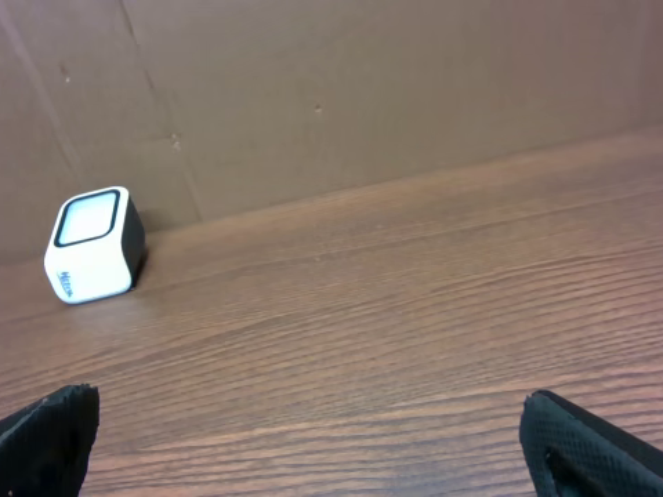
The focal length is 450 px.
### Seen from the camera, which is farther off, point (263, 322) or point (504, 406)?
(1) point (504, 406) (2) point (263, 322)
2

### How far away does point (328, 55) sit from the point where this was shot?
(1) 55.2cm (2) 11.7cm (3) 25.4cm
1

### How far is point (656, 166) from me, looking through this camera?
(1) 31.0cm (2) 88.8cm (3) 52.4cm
3

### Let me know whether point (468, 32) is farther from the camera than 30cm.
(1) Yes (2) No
1

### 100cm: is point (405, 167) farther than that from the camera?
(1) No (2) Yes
1

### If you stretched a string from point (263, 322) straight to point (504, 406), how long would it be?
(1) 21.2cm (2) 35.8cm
1

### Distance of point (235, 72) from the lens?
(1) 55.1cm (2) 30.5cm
1

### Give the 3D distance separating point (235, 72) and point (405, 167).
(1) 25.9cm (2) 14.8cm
1

